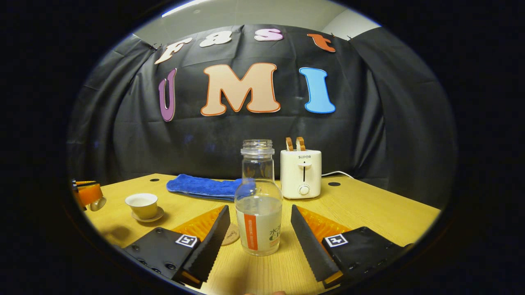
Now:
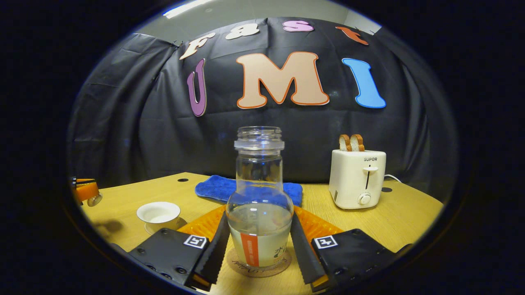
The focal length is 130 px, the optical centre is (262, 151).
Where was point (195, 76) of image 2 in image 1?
[166, 84]
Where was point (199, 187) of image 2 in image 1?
[169, 183]
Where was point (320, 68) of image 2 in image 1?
[277, 78]
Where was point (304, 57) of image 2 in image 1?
[264, 69]
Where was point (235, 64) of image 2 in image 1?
[202, 74]
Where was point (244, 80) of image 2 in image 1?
[208, 89]
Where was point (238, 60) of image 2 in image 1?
[205, 70]
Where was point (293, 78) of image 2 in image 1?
[250, 89]
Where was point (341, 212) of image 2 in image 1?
[287, 201]
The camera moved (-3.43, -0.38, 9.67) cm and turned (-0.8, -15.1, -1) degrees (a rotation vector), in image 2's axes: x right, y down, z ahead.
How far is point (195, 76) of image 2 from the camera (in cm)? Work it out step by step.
In image 1: (166, 84)
Lens distortion: too large to triangulate
Estimated depth ~ 52.6 cm
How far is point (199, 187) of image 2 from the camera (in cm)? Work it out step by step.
In image 1: (169, 183)
Lens distortion: too large to triangulate
Estimated depth ~ 40.2 cm
